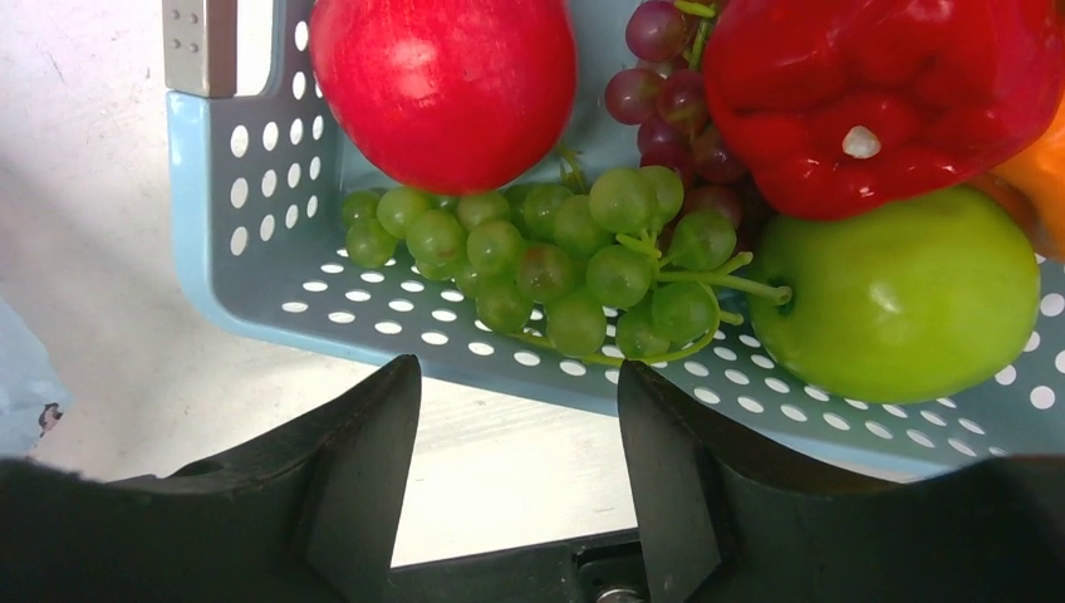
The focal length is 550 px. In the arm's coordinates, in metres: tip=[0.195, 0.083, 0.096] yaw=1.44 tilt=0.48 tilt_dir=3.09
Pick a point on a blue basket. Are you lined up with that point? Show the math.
Blue basket: at (268, 163)
Going straight down, the gripper lands at: (522, 323)
Error right in the image ≈ -0.078 m
Error up in the image ≈ 0.048 m
Image right, in the arm's axes = (cos(yaw), sin(yaw)) = (cos(1.44), sin(1.44)) = (0.130, 0.991)
Image up, in the arm's axes = (-sin(yaw), cos(yaw)) = (-0.991, 0.130)
Move = error right × image right + error up × image up = -0.078 × (0.130, 0.991) + 0.048 × (-0.991, 0.130) = (-0.058, -0.071) m
Target = tip + move = (0.195, 0.083) + (-0.058, -0.071) = (0.137, 0.012) m
Distance to move = √((-0.058)² + (-0.071)²) = 0.092 m
Lined up (within 0.02 m)? 0.092 ≥ 0.02, so no
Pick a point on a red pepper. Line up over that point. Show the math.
Red pepper: at (878, 97)
Going straight down, the gripper lands at: (522, 323)
Error right in the image ≈ 0.083 m
Error up in the image ≈ 0.070 m
Image right, in the arm's axes = (cos(yaw), sin(yaw)) = (cos(1.44), sin(1.44)) = (0.130, 0.991)
Image up, in the arm's axes = (-sin(yaw), cos(yaw)) = (-0.991, 0.130)
Move = error right × image right + error up × image up = 0.083 × (0.130, 0.991) + 0.070 × (-0.991, 0.130) = (-0.059, 0.091) m
Target = tip + move = (0.195, 0.083) + (-0.059, 0.091) = (0.136, 0.174) m
Distance to move = √((-0.059)² + 0.091²) = 0.108 m
Lined up before the move (within 0.02 m)? 0.108 ≥ 0.02, so no
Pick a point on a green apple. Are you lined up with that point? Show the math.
Green apple: at (903, 323)
Going straight down, the gripper lands at: (522, 323)
Error right in the image ≈ 0.111 m
Error up in the image ≈ 0.009 m
Image right, in the arm's axes = (cos(yaw), sin(yaw)) = (cos(1.44), sin(1.44)) = (0.130, 0.991)
Image up, in the arm's axes = (-sin(yaw), cos(yaw)) = (-0.991, 0.130)
Move = error right × image right + error up × image up = 0.111 × (0.130, 0.991) + 0.009 × (-0.991, 0.130) = (0.006, 0.111) m
Target = tip + move = (0.195, 0.083) + (0.006, 0.111) = (0.201, 0.194) m
Distance to move = √(0.006² + 0.111²) = 0.111 m
Lined up (within 0.02 m)? 0.111 ≥ 0.02, so no
